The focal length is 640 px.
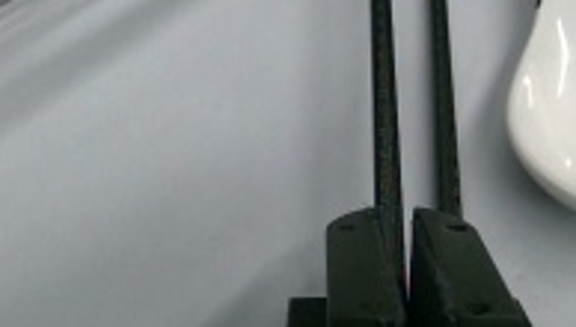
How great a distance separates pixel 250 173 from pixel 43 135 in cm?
4.6

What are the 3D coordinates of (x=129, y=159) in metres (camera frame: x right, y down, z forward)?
(-0.034, -0.001, 0.142)

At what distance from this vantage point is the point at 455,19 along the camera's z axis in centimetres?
17.1

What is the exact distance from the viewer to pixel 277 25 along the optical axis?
0.167 m

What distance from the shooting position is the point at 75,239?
131mm

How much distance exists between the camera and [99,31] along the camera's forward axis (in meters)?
0.163

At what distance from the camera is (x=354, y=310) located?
75 millimetres

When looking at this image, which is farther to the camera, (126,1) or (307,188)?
(126,1)

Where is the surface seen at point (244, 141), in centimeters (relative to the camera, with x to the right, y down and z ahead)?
(-0.9, -0.5, 14.6)

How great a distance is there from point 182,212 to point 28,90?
48 millimetres

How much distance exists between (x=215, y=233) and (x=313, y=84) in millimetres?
46

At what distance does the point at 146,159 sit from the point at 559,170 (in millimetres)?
86

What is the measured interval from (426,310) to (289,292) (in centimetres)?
4.6

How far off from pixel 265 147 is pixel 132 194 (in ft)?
0.100

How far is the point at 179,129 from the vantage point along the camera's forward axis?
0.484ft

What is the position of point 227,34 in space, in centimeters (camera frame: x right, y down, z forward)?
(-1.5, -3.2, 16.4)

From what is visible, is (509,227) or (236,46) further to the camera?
(236,46)

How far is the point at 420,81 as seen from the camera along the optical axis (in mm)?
158

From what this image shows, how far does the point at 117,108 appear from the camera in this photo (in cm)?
15.0

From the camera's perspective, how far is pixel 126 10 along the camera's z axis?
0.167 metres
